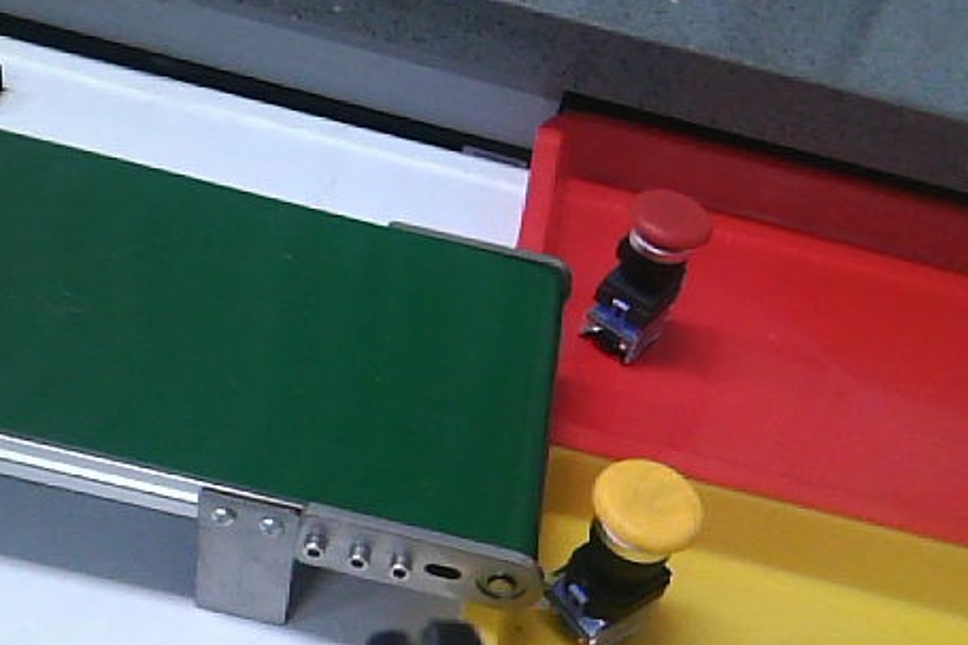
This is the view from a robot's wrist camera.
need width of the red button at 671,220
A. 0.03 m B. 0.06 m
Answer: A. 0.03 m
For the yellow-capped button at 647,507 and the red button at 671,220, which is farther from the camera?
A. the red button B. the yellow-capped button
Answer: A. the red button
How distant is the red button at 671,220 from the yellow-capped button at 647,507?
A. 0.08 m B. 0.16 m
Answer: B. 0.16 m
